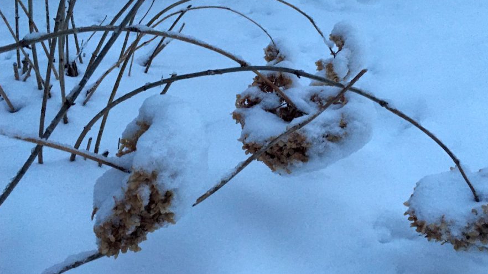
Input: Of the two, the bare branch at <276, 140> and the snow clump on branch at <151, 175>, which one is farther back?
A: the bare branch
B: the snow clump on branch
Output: A
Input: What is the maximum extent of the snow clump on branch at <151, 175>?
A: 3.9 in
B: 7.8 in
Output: B
